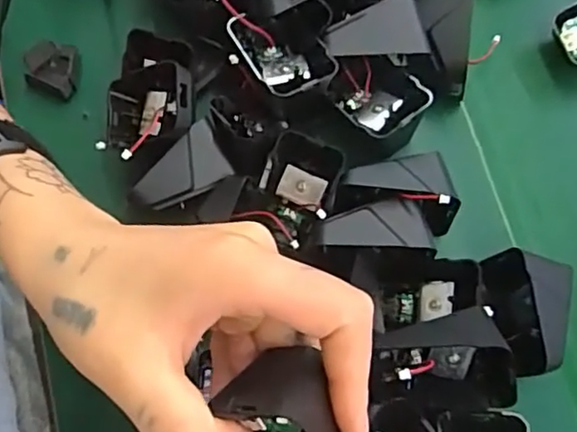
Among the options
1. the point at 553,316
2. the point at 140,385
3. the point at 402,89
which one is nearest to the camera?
the point at 140,385

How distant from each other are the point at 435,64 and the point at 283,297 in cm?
25.0

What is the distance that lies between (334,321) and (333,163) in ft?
0.603

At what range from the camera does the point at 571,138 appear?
428 mm

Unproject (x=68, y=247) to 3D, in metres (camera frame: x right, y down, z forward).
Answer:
(-0.081, 0.012, 0.213)

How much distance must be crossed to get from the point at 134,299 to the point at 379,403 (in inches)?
6.60

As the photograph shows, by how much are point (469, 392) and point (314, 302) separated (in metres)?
0.165

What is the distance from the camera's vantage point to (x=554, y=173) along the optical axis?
41.8cm

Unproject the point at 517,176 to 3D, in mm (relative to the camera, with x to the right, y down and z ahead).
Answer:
(151, -25, 418)

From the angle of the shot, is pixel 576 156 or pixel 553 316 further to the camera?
pixel 576 156

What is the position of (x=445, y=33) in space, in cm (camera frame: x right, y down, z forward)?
(9.5, -11.1, 38.9)

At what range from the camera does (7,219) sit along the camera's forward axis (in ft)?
0.763

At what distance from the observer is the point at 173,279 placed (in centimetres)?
18.9

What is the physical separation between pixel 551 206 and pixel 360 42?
166 mm

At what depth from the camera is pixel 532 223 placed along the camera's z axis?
409mm

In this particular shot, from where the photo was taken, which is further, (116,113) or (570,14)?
(570,14)

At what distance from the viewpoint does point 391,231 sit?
1.113 ft

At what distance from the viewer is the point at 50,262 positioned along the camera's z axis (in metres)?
0.210

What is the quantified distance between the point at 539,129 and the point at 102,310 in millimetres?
342

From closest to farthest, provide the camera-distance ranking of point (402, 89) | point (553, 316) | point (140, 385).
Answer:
point (140, 385) < point (553, 316) < point (402, 89)

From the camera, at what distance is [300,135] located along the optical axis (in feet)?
1.180

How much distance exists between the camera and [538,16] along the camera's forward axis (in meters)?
0.446
